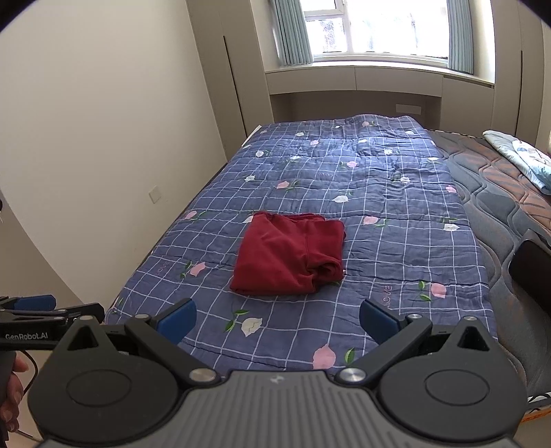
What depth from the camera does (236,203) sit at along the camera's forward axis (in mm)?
867

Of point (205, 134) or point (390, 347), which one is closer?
point (390, 347)

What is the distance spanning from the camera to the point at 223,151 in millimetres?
2267

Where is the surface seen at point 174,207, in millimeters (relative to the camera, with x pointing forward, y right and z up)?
(1751, -763, 237)

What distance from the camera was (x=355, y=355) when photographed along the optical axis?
16.12 inches

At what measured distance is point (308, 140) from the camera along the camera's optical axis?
1215mm

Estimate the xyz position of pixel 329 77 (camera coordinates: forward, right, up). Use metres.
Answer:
(1.578, 0.374, 1.201)

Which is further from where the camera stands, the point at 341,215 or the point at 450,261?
the point at 341,215

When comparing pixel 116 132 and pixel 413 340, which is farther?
pixel 116 132

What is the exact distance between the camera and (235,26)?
1.415 meters

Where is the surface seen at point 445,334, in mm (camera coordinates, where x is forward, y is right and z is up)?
(73, 60, -34)

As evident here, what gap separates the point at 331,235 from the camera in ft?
1.950

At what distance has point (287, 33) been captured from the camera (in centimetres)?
168.1

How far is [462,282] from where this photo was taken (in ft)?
1.532

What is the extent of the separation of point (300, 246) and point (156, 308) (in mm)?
387

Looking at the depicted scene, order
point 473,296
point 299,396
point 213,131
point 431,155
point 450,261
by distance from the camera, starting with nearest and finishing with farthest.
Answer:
point 299,396 → point 473,296 → point 450,261 → point 431,155 → point 213,131

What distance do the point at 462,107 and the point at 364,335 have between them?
1903 millimetres

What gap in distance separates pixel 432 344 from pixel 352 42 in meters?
2.598

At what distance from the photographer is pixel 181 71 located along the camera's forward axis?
1523mm

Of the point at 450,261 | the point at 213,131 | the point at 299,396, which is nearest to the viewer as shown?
the point at 299,396

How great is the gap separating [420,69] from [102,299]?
2.551m

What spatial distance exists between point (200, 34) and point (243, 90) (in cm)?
65.7

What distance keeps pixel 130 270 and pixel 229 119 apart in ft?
4.894
